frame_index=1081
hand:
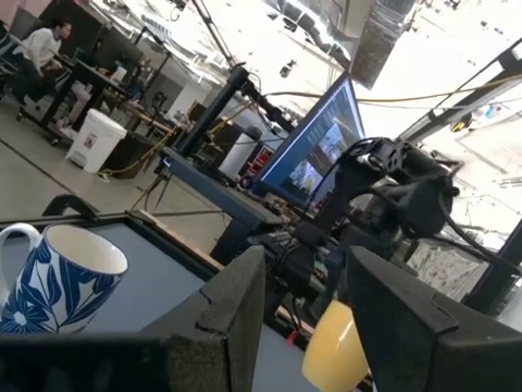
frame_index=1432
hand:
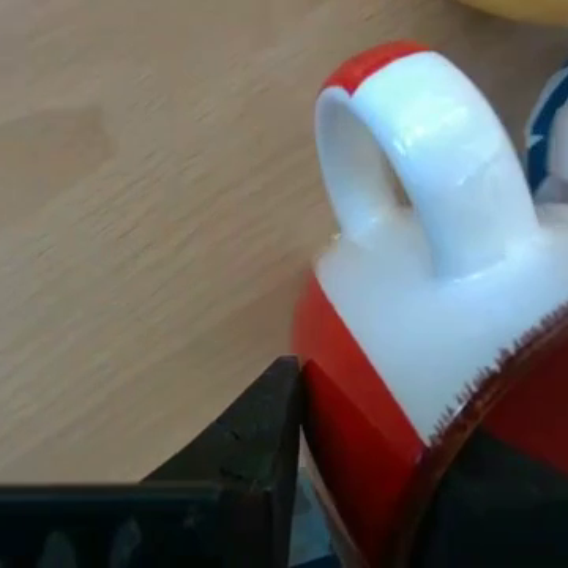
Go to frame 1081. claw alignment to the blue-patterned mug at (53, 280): 19 cm to the left, 10 cm down
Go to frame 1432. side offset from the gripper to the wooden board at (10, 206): 8 cm to the left
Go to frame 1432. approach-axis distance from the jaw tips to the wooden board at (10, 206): 3 cm
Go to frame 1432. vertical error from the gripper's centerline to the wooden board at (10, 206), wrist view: 3 cm up
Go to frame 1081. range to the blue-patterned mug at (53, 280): 28 cm
